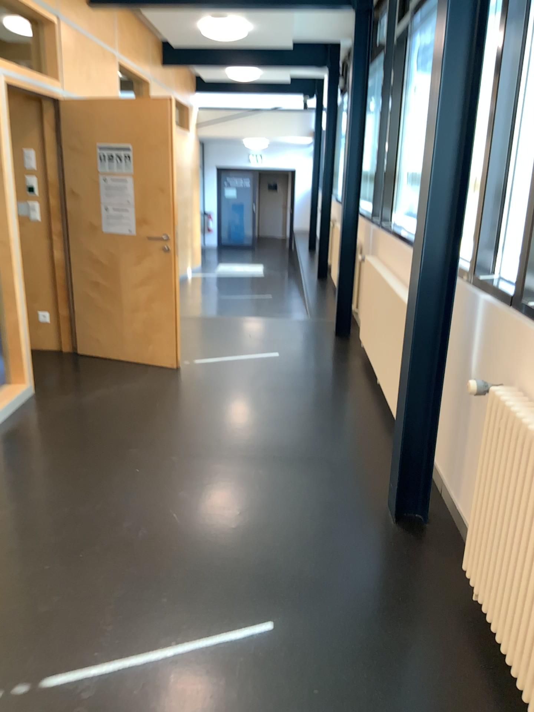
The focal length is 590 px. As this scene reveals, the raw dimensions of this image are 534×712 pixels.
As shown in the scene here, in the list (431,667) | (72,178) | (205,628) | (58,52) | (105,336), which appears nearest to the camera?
(431,667)

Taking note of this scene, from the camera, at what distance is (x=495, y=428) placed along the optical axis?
2008 mm

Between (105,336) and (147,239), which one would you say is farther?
(105,336)

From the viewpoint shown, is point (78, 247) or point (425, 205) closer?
point (425, 205)

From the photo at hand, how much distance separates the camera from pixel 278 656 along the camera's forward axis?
1970mm

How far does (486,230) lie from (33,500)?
8.10 ft

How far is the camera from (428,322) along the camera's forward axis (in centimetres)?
250

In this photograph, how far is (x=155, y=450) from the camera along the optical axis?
11.1ft

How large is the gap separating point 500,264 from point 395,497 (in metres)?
1.16

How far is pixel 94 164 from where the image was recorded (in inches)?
179

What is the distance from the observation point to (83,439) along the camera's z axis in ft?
11.4

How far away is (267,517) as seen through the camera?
276cm

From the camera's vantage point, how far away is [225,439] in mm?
3537

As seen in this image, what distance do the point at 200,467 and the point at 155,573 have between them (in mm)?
890

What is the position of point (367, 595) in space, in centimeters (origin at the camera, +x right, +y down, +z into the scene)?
(39, 94, 226)

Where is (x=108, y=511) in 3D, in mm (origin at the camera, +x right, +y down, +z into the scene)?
(-731, 760, 2760)

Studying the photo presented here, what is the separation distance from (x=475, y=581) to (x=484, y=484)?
341mm

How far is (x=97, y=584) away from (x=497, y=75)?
2621 millimetres

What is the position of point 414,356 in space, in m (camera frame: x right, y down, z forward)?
(0.64, 0.03, 2.56)

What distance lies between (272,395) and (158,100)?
229cm

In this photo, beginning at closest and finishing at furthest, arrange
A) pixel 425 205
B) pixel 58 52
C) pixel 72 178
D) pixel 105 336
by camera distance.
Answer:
1. pixel 425 205
2. pixel 58 52
3. pixel 72 178
4. pixel 105 336

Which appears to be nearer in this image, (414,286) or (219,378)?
(414,286)

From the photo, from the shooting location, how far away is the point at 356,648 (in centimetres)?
201
